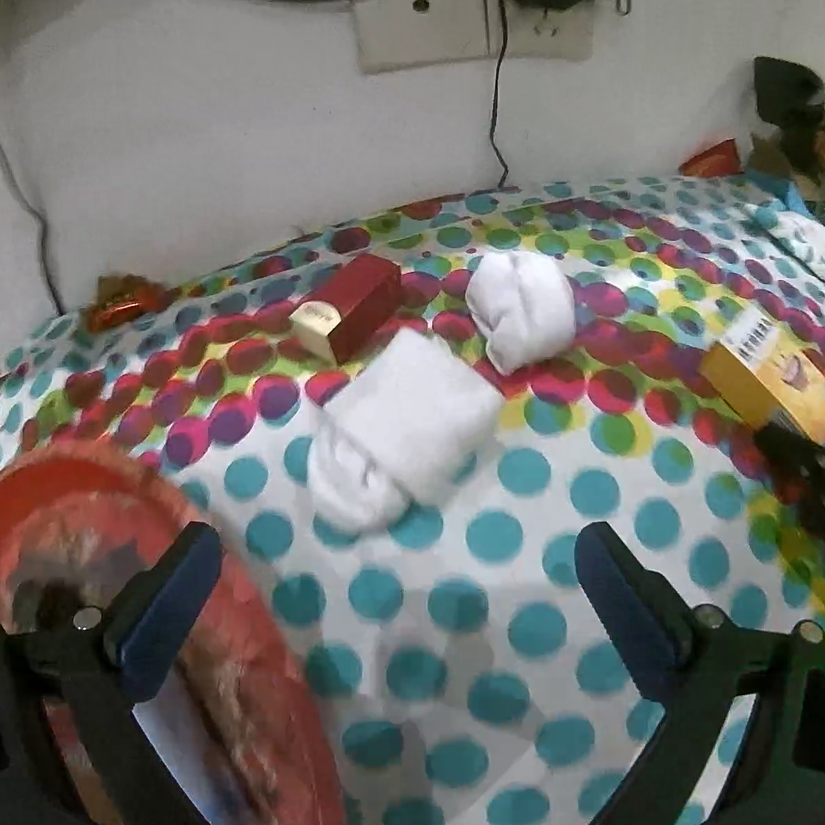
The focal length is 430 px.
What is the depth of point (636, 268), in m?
0.251
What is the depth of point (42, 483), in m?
0.198
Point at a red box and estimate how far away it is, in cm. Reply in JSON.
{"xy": [344, 313], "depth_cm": 21.8}
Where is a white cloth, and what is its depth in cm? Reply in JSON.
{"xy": [518, 294], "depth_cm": 19.1}
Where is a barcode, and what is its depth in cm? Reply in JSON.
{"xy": [753, 341], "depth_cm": 17.3}
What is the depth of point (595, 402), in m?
0.204
